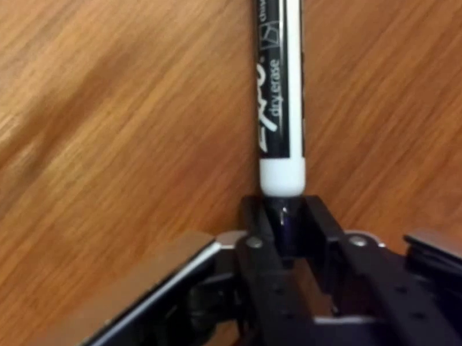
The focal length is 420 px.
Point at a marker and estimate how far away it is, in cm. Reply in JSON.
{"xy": [284, 176], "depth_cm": 15.6}
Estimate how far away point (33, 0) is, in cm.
15.5
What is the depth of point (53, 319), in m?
0.17
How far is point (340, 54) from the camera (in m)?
0.17
